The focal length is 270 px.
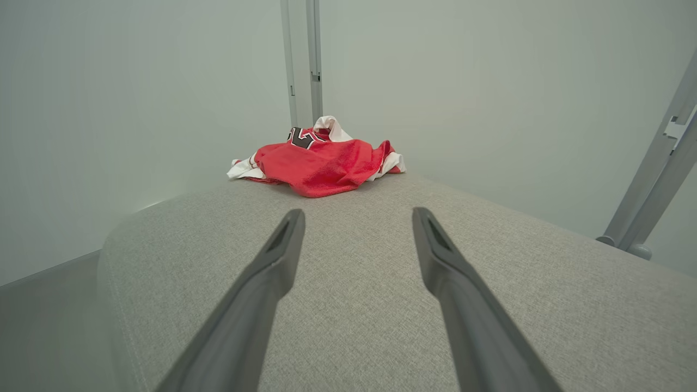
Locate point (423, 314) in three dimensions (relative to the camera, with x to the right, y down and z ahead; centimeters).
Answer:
(6.7, 10.6, 23.8)

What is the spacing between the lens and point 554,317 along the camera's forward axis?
9.09 inches

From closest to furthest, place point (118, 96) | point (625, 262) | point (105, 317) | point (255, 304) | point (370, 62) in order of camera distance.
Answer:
point (255, 304), point (105, 317), point (625, 262), point (118, 96), point (370, 62)

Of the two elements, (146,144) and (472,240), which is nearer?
(472,240)

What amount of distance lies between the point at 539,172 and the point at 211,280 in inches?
27.48

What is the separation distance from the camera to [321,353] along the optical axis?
0.215 m

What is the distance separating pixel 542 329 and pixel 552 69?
21.95 inches

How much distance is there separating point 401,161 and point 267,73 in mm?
642

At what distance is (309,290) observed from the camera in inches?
10.58

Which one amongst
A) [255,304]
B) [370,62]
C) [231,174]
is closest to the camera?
[255,304]

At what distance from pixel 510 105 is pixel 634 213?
1.094ft

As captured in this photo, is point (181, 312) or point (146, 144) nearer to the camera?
point (181, 312)

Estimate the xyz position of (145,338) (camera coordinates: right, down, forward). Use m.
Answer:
(-0.192, 0.137, 0.248)

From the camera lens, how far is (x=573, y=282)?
270 millimetres

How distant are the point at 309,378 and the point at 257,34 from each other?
3.105 ft

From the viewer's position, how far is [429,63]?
722 millimetres

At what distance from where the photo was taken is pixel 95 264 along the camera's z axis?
2.394 feet

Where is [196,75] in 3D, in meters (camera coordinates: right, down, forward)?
(-0.438, -0.346, 0.765)

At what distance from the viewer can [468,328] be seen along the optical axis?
63mm

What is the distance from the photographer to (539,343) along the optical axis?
0.691ft

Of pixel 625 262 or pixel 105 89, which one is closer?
pixel 625 262

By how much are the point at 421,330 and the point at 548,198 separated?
583mm

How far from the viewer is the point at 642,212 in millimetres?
513
